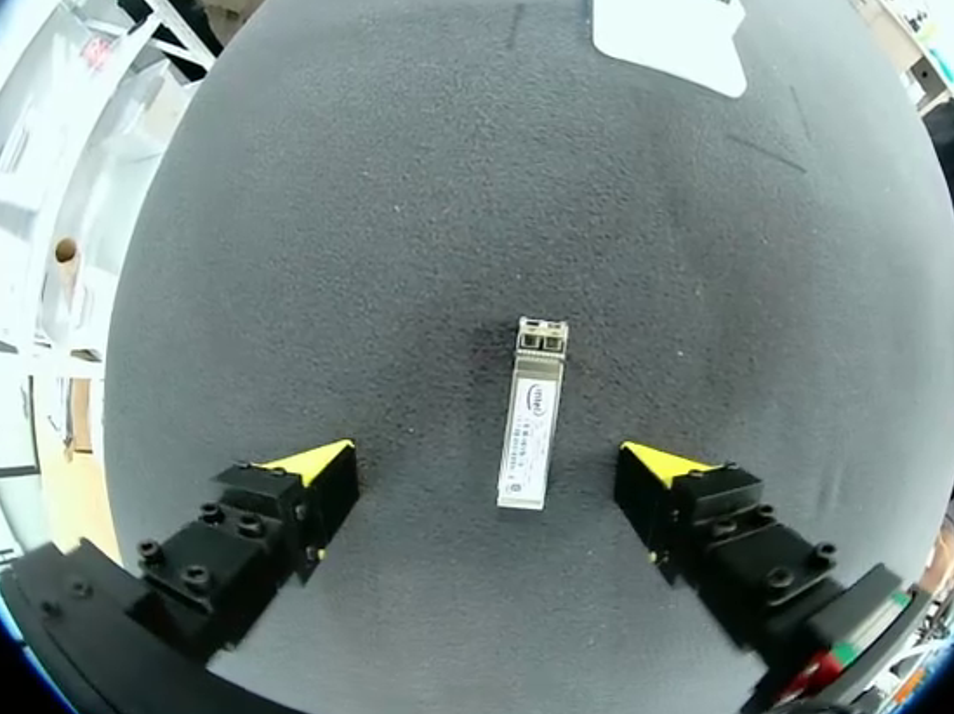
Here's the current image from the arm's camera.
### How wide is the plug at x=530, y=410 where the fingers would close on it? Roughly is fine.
14 millimeters

